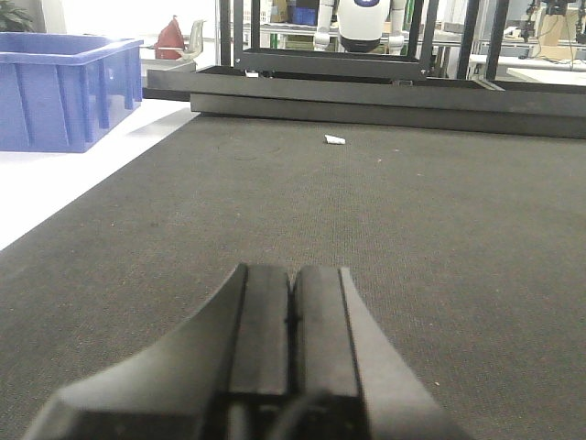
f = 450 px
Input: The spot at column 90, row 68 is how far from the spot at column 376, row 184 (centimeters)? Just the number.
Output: 52.3
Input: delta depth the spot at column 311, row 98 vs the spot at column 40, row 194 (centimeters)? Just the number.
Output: 31.4
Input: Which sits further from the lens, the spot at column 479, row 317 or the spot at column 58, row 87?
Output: spot at column 58, row 87
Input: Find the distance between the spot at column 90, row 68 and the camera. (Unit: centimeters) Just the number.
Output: 76.9
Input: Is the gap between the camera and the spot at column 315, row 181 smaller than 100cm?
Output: yes
